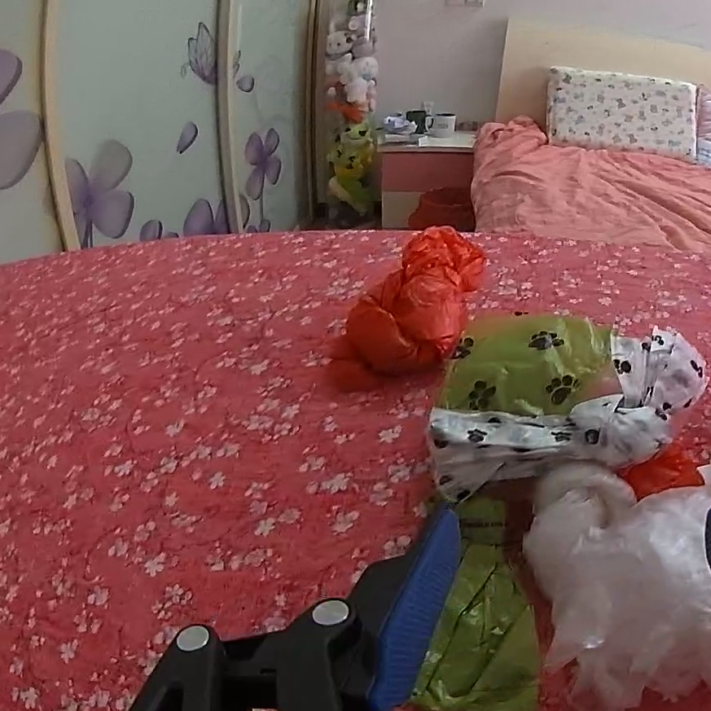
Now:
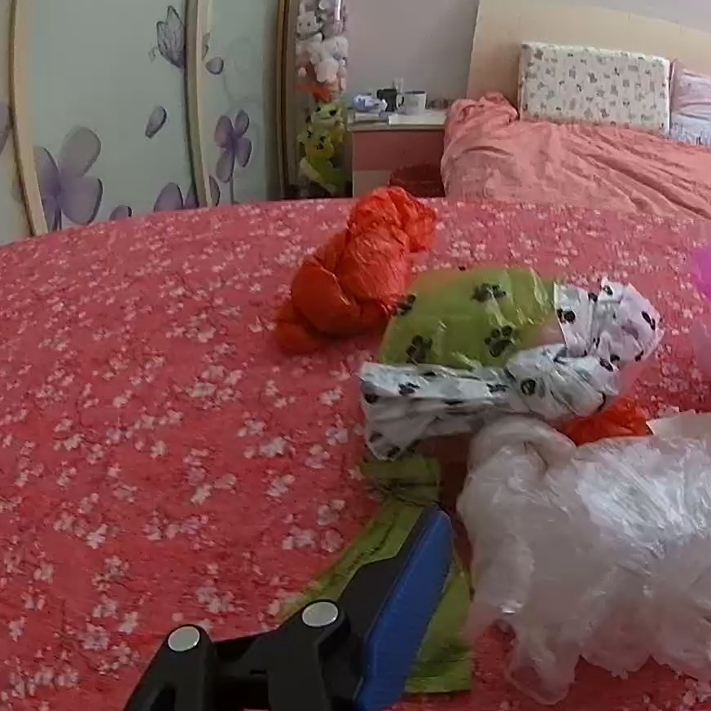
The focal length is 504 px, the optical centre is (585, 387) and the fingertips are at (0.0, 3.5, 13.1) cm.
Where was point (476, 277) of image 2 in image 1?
[533, 324]
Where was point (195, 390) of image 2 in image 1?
[252, 423]
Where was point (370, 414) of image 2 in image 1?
[440, 458]
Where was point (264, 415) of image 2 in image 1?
[324, 451]
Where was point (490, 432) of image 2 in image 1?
[555, 477]
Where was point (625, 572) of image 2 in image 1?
[690, 610]
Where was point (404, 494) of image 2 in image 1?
[471, 534]
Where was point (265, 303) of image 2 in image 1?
[317, 337]
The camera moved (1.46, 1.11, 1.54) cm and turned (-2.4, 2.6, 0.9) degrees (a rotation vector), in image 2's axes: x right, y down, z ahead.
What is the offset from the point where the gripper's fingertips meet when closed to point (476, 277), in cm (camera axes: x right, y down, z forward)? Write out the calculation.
Match in image 1: (533, 324)
Lens distortion: too large to triangulate
Depth ≈ 24.3 cm
Right of the camera ≈ -5.5 cm
Down from the camera ≈ -5.5 cm
From the fingertips = (right, down, depth) - fingertips = (-5.5, -5.5, 24.3) - (0.0, 3.5, 13.1) = (-5.5, -9.0, 11.2) cm
Would closing now pinch that exact spot? no
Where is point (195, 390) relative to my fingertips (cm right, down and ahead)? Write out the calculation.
Match in image 1: (252, 423)
Lens distortion: too large to triangulate
Depth ≈ 20.7 cm
Right of the camera ≈ -20.6 cm
Down from the camera ≈ 0.2 cm
From the fingertips = (right, down, depth) - fingertips = (-20.6, 0.2, 20.7) - (0.0, 3.5, 13.1) = (-20.6, -3.3, 7.6) cm
Would closing now pinch that exact spot? no
